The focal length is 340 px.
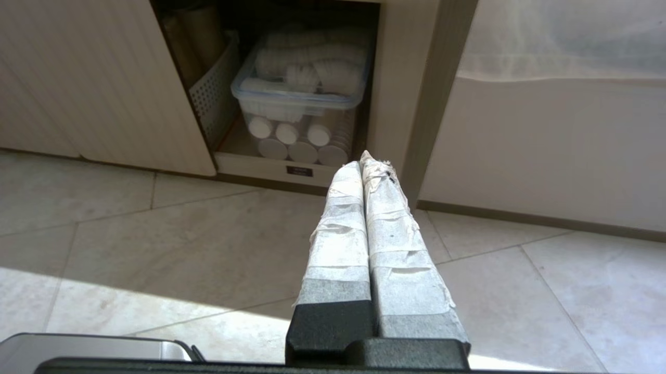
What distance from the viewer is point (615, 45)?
0.524m

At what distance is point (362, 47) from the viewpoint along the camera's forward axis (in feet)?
2.960

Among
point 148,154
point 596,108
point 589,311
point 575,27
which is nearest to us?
point 575,27

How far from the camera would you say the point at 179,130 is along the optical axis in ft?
2.646

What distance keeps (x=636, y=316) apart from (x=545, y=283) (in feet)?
0.625

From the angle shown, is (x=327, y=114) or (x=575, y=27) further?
(x=327, y=114)

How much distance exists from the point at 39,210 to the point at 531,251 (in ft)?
4.300

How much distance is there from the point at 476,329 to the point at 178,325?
0.643 meters

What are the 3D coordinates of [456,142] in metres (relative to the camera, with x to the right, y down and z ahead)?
(0.268, -0.100, 0.738)

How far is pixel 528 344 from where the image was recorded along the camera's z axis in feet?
2.305

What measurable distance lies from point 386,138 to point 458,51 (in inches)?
9.95

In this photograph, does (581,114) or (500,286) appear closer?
(581,114)

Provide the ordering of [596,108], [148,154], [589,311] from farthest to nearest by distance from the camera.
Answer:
[148,154], [589,311], [596,108]

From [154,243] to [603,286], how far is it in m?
1.094

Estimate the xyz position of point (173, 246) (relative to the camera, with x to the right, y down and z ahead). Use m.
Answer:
(-0.404, 0.148, 0.844)

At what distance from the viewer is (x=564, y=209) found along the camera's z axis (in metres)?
0.836

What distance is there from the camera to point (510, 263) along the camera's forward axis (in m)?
0.822

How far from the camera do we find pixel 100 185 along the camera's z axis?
3.187 feet

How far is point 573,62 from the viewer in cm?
55.4

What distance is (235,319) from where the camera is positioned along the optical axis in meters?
0.730

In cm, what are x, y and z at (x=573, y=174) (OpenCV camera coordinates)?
(53.3, -3.1, 74.5)

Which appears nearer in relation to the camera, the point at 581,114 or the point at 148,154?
the point at 581,114

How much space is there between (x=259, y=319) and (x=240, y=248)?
0.623ft
